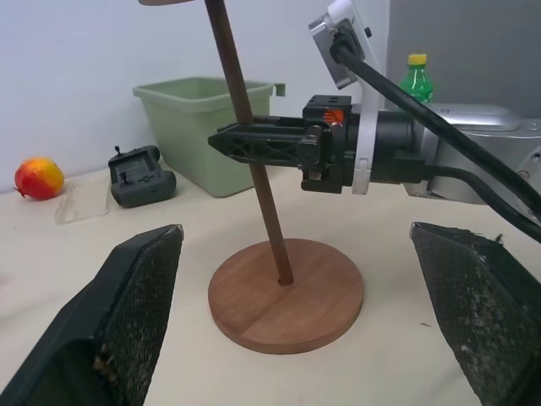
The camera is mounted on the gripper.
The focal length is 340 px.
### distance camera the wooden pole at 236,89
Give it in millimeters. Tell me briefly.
About 213 mm.

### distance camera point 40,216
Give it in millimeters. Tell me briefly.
About 508 mm.

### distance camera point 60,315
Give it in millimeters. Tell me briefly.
About 62 mm.

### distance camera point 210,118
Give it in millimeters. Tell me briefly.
About 438 mm.

